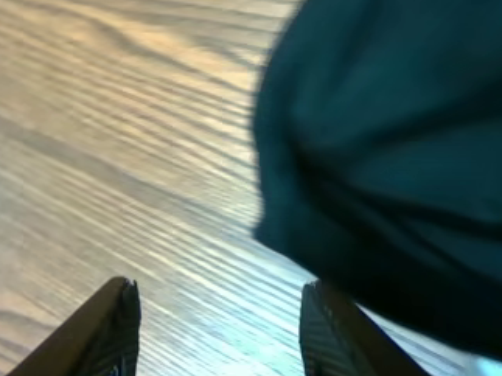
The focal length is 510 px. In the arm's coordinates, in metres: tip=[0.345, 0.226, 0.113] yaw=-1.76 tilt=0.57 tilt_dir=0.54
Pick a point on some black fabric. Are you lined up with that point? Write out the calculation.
Black fabric: at (487, 120)
Going straight down, the gripper lands at: (331, 207)
Offset right in the picture ~ 0.054 m
Offset up in the picture ~ 0.035 m
Picture right, in the arm's axes = (cos(yaw), sin(yaw)) = (cos(-1.76), sin(-1.76)) = (-0.188, -0.982)
Picture up, in the arm's axes = (-sin(yaw), cos(yaw)) = (0.982, -0.188)
Move = offset right * picture right + offset up * picture up = 0.054 * (-0.188, -0.982) + 0.035 * (0.982, -0.188) = (0.024, -0.060) m
Target = tip + move = (0.345, 0.226) + (0.024, -0.060) = (0.369, 0.166) m
Length of the move = sqrt(0.024**2 + (-0.060)**2) = 0.065 m
Lined up (within 0.02 m)? 0.065 >= 0.02, so no
